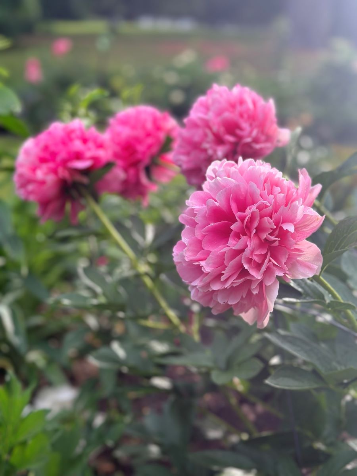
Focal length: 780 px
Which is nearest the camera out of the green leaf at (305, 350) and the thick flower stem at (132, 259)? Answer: Closer: the green leaf
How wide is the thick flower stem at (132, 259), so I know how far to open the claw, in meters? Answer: roughly 0.007 m
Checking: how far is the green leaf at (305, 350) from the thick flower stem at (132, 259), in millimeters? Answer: Estimated: 288 mm.
